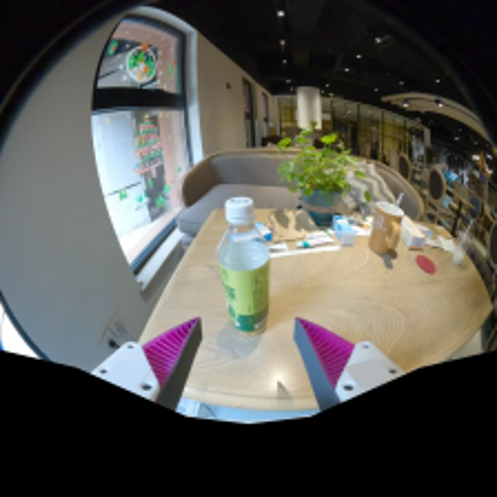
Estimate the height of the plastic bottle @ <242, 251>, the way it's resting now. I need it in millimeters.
212 millimetres

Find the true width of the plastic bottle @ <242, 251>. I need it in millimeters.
56 millimetres

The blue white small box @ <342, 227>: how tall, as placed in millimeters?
41 millimetres

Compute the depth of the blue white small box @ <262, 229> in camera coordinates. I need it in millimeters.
525 millimetres

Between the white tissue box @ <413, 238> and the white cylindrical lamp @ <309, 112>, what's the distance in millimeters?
5112 millimetres

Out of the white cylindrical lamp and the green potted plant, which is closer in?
the green potted plant

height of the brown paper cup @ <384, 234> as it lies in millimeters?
124 millimetres

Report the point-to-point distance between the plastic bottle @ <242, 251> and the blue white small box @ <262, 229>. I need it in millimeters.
311 millimetres

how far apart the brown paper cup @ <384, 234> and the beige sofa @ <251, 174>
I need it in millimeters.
1284 millimetres

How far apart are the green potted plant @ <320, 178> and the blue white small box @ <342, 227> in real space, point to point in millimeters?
151 millimetres

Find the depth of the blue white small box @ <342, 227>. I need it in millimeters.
500 millimetres

